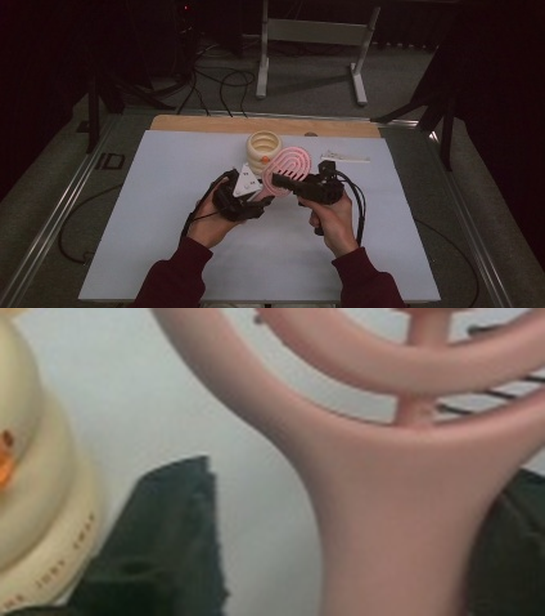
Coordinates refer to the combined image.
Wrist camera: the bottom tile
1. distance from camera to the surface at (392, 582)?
3.6 inches
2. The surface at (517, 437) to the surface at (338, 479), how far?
0.9 inches
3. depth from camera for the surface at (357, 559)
3.6 inches
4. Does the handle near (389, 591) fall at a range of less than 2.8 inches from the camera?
no
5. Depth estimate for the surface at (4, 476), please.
8.7 inches
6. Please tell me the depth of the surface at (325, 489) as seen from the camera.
3.5 inches
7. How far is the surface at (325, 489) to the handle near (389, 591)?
0.6 inches
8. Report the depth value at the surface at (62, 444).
10.3 inches
